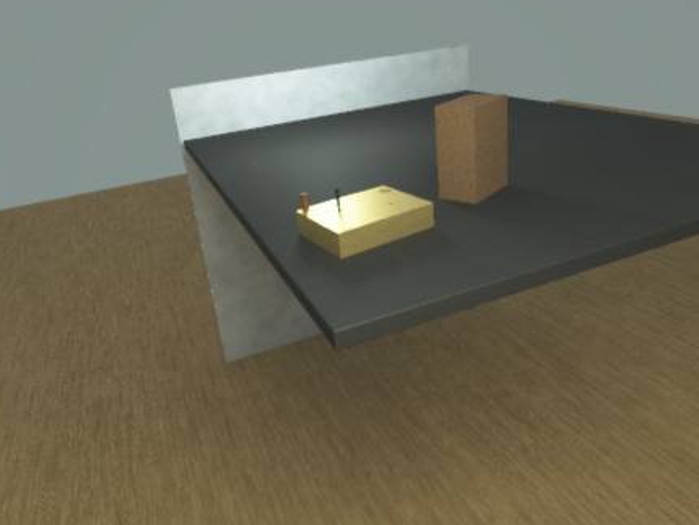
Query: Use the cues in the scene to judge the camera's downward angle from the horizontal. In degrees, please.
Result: approximately 25 deg
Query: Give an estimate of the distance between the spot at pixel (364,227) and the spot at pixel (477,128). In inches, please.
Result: approximately 12 inches
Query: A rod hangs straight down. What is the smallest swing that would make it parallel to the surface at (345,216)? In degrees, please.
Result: approximately 88 deg
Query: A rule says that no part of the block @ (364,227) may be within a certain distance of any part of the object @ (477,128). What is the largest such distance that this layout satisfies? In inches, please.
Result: approximately 4 inches
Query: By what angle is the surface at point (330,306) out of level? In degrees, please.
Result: approximately 0 deg
